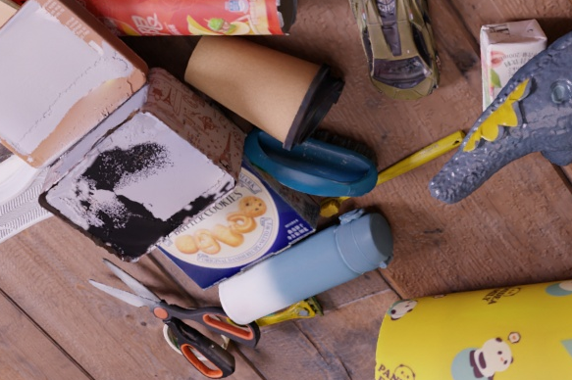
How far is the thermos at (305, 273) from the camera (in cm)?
102.1
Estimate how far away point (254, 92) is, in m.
0.837
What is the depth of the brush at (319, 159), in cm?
92.8
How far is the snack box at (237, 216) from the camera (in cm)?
101.0
